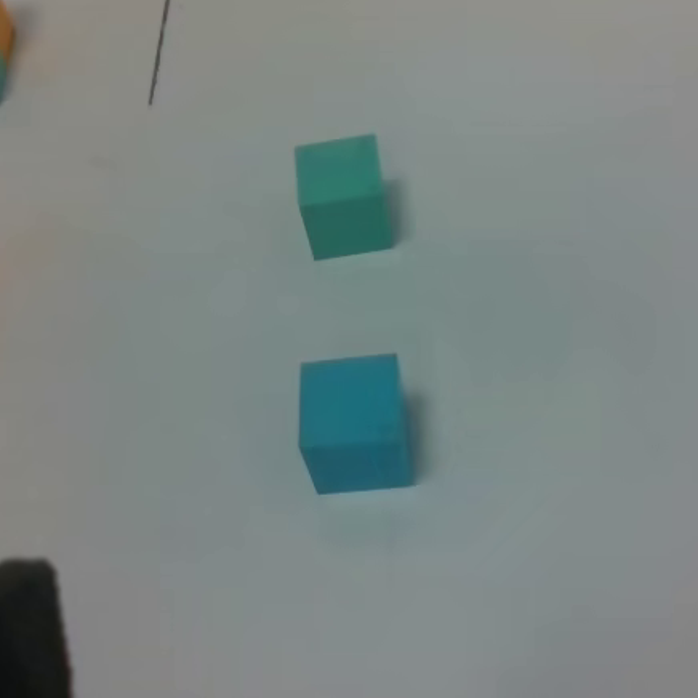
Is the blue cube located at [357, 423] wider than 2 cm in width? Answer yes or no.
Yes

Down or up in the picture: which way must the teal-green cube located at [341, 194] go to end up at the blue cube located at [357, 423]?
Down

